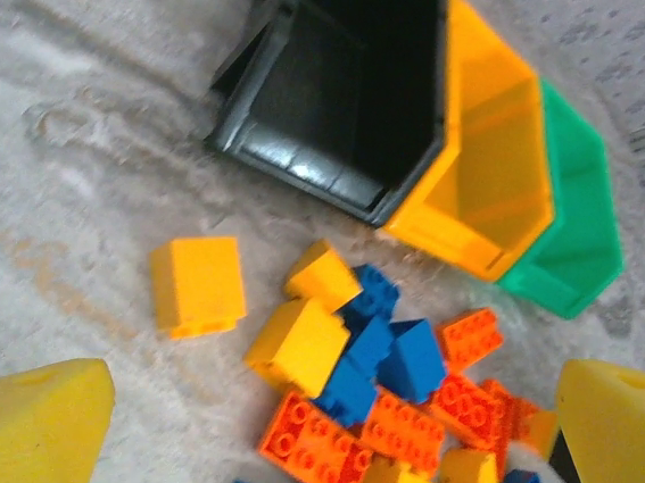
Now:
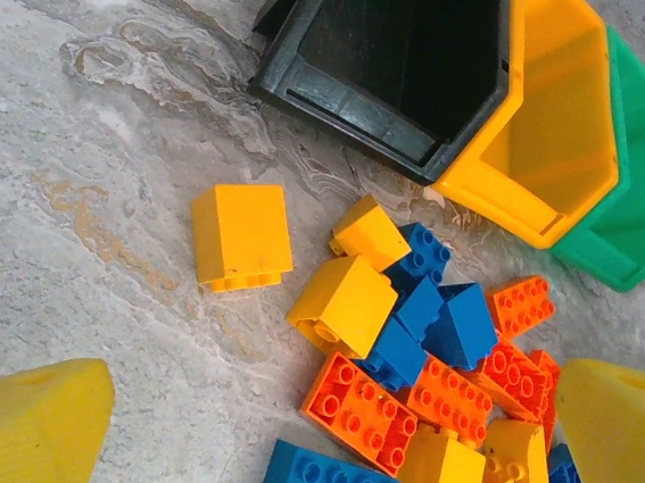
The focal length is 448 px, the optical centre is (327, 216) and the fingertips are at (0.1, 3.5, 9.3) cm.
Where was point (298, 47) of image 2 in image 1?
[250, 109]
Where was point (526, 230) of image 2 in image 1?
[472, 265]
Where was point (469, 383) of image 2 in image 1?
[421, 415]
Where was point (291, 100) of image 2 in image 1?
[244, 158]
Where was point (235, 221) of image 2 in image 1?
[191, 273]
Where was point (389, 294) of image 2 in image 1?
[341, 334]
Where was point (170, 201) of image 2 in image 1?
[129, 254]
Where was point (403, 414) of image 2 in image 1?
[356, 449]
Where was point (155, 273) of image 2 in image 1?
[114, 323]
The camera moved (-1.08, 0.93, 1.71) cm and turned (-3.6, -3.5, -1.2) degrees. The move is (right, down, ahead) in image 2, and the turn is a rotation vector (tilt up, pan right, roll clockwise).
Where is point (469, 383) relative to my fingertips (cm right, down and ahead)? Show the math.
In image 1: (421, 415)
Lens distortion: small
Corrected for the turn = (421, 415) rotated by (3.6, 3.5, 1.2) degrees = (443, 387)
Parallax in x = 443 - 469 = -26 px
Pixels from centre = 443 - 327 = 116 px
Depth = (focal length × move right - pixels from centre × move ahead) / parallax = (448 × (-1.08) - 116 × 1.71) / (-26) = (-483.84 - 198.36) / (-26) = -682.2 / (-26) = 26.2 cm
Right of the camera ≈ 8.4 cm
Down from the camera ≈ 9.9 cm
Offset = (right, down, depth) - fingertips = (8.4, 9.9, 26.2) - (0.1, 3.5, 9.3) = (8.3, 6.4, 16.9) cm
Would the fingertips close on that exact spot? no
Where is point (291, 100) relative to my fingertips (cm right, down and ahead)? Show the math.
In image 1: (244, 158)
Lens distortion: small
Corrected for the turn = (244, 158) rotated by (3.6, 3.5, 1.2) degrees = (273, 128)
Parallax in y = 128 - 100 = 28 px
Pixels from centre = 128 - 216 = -88 px
Depth = (focal length × move down - pixels from centre × move ahead) / parallax = (448 × 0.93 - (-88) × 1.71) / 28 = (416.64 - (-150.48)) / 28 = 567.12 / 28 = 20.3 cm
Right of the camera = (x - centre x) × depth / focal length = (291 - 327) × 20.3 / 448 = -1.6 cm
Down from the camera = (y - centre y) × depth / focal length = (100 - 216) × 20.3 / 448 = -5.3 cm
Offset = (right, down, depth) - fingertips = (-1.6, -5.3, 20.3) - (0.1, 3.5, 9.3) = (-1.7, -8.8, 11.0) cm
Would the fingertips close on that exact spot? no
